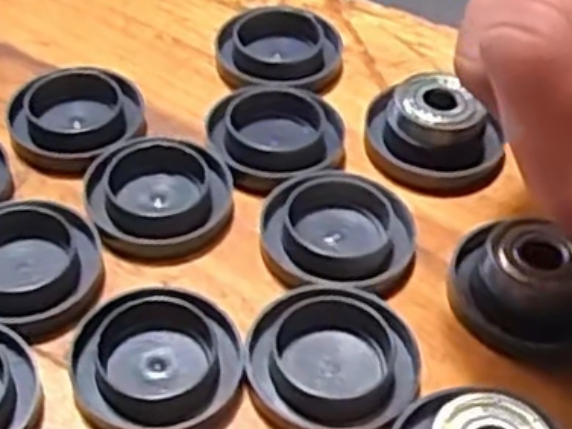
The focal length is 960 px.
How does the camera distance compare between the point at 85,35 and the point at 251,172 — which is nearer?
the point at 251,172

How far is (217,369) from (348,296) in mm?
30

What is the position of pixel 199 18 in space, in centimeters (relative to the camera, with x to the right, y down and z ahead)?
(-2.4, -5.5, 26.9)

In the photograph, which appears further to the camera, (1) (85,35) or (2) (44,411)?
(1) (85,35)

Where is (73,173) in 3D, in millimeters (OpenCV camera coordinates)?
(-50, -10, 221)

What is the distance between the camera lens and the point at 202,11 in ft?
0.890

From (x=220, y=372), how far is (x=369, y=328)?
0.100 ft

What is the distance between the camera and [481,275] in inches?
8.00

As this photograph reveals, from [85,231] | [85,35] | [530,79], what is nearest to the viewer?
[530,79]

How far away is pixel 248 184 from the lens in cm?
22.1

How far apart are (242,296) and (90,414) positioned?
4.1 centimetres

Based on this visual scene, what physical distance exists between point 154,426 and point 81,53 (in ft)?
0.387

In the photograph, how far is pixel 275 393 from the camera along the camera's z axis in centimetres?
18.4

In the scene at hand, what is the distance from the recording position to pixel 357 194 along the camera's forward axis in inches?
8.42

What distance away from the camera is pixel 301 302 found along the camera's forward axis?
0.633ft

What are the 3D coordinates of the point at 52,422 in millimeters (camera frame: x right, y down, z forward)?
(-44, 39, 177)

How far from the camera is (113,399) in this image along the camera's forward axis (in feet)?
0.594

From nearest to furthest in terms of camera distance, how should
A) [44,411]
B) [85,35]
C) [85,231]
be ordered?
[44,411] < [85,231] < [85,35]

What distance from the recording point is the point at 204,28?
26.5cm

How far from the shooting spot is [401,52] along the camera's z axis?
0.262 meters

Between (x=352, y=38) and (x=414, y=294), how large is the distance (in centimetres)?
8.9

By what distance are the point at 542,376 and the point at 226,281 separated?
0.217 ft
